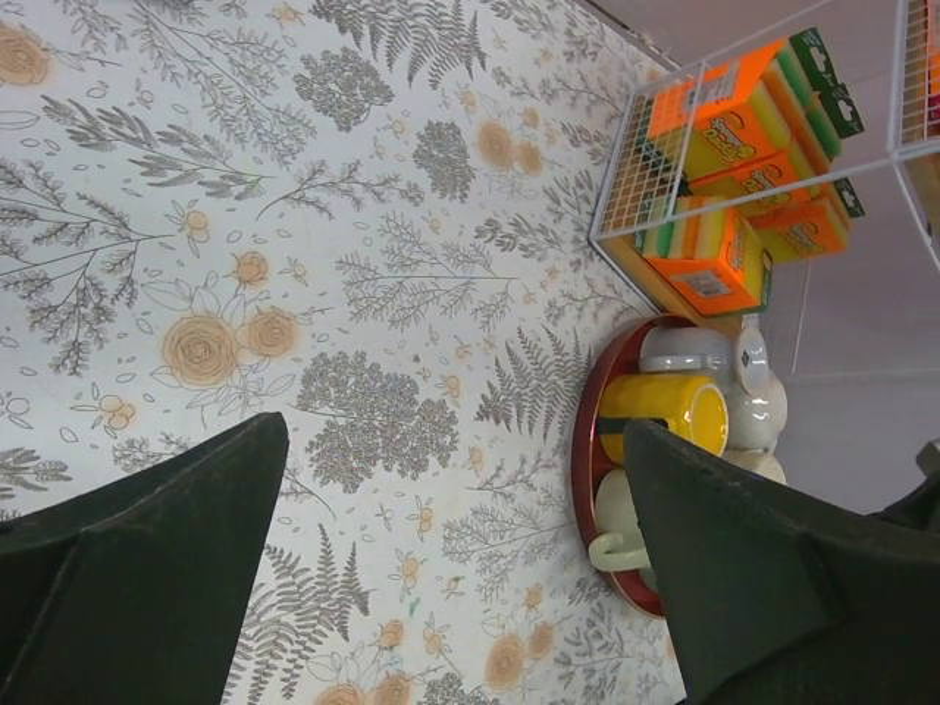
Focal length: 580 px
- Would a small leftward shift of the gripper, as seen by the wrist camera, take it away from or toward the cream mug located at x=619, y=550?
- Away from
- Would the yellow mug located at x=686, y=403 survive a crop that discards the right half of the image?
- No
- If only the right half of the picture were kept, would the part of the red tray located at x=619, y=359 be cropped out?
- No
